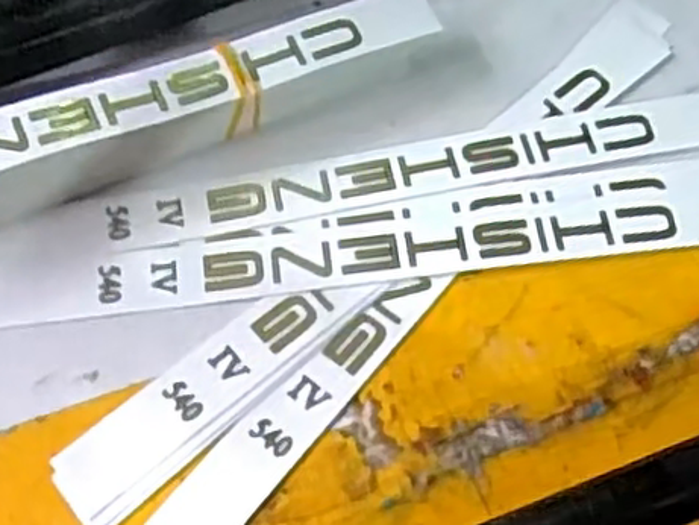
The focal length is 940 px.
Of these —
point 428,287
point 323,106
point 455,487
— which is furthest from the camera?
point 323,106

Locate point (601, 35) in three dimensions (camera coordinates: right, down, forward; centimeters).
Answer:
(8.4, -7.6, 31.3)

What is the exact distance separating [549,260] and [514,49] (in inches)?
3.08

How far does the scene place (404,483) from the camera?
0.247 metres

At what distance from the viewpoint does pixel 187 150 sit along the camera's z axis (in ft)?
0.955

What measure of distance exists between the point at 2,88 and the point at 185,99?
6.0 cm

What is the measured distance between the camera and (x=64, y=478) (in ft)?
0.813

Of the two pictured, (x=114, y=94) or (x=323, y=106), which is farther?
(x=323, y=106)

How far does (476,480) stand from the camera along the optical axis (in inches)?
9.74

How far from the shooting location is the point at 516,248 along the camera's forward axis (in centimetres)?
27.6

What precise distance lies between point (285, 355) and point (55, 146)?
0.087m

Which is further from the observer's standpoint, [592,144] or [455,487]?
[592,144]

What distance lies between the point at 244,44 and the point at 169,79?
0.025m

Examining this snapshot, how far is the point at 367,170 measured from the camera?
0.289 meters

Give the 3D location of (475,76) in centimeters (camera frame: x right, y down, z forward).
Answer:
(4.1, -6.1, 30.6)

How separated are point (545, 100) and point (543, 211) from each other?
42 mm

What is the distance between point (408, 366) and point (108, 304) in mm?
87

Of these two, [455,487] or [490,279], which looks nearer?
[455,487]

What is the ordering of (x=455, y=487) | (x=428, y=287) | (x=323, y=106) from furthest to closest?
1. (x=323, y=106)
2. (x=428, y=287)
3. (x=455, y=487)

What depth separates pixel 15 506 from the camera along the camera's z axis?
24.5 centimetres

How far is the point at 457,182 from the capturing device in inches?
11.29

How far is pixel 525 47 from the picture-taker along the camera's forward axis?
1.020ft

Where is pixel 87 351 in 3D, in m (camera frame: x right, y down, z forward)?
(-0.074, 0.025, 0.265)
